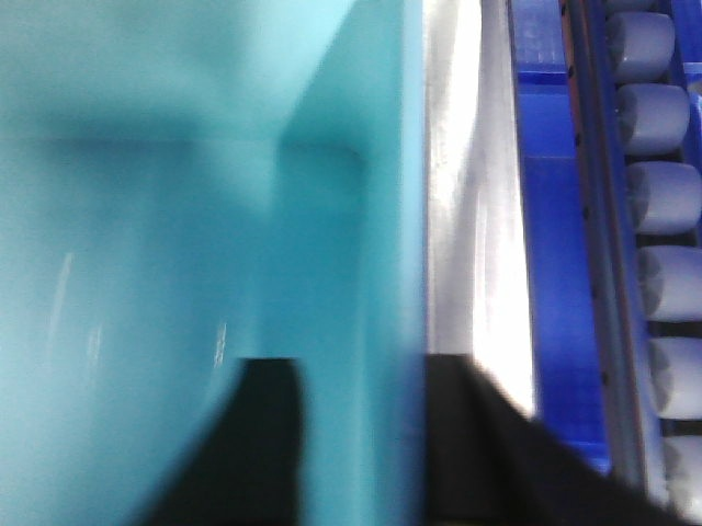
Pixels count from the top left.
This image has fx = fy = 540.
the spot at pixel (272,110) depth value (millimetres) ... 222
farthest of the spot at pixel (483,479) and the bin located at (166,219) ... bin located at (166,219)
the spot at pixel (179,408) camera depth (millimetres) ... 209
